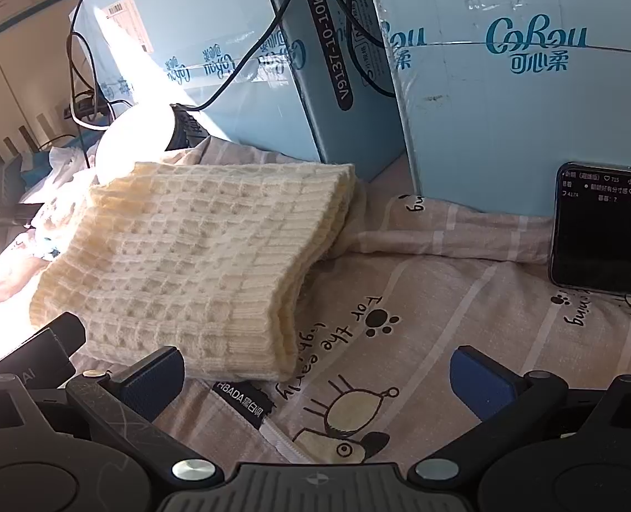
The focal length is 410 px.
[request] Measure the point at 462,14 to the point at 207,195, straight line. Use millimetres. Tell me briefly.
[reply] Taking depth into account, the point at 462,14 and the point at 207,195 are 217 mm apart.
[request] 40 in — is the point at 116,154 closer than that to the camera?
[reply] Yes.
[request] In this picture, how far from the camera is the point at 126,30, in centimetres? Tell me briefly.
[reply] The distance between the lens and the point at 126,30 is 39.3 cm.
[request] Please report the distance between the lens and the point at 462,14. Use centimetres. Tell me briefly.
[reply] From the viewpoint of this photo, the point at 462,14 is 17.4 cm away.
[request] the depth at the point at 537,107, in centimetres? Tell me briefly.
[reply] Relative to the camera, the point at 537,107 sits at a depth of 18.7 cm.
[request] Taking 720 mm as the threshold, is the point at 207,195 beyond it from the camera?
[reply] No.
